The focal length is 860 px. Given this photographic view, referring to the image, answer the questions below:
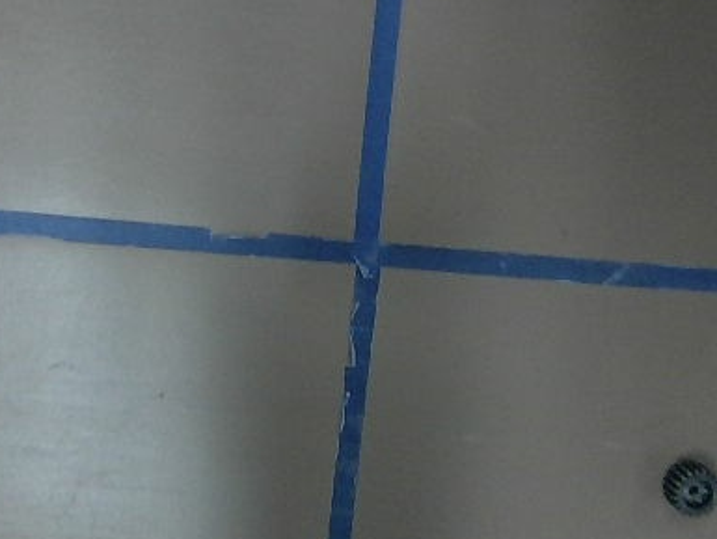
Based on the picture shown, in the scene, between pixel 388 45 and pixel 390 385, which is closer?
pixel 388 45

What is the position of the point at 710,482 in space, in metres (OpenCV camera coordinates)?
(0.151, 0.092, 0.381)

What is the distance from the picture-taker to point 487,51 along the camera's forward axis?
1.110ft

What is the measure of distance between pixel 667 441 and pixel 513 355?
0.08m

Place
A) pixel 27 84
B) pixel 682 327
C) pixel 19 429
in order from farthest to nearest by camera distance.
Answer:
pixel 682 327 > pixel 19 429 > pixel 27 84

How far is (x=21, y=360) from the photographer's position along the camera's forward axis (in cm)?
33.8

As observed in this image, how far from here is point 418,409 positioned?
362 millimetres

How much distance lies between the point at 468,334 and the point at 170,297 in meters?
0.12

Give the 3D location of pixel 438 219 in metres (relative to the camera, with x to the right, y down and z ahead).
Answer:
(0.032, -0.020, 0.348)

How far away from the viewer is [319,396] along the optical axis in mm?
356

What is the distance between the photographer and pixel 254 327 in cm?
34.7

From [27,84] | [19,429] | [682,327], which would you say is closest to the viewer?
[27,84]

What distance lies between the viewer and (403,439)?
36.3cm

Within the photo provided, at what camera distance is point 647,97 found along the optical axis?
34.9cm

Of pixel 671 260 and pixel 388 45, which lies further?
pixel 671 260

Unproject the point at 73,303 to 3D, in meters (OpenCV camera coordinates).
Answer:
(-0.113, 0.013, 0.336)

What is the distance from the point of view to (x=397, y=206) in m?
0.34

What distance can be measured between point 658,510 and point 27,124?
0.31 meters

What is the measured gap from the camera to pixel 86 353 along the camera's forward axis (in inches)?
13.41

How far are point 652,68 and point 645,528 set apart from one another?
196 mm

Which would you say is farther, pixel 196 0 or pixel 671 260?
pixel 671 260

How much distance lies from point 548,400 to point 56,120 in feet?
0.75

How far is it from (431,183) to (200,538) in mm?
176
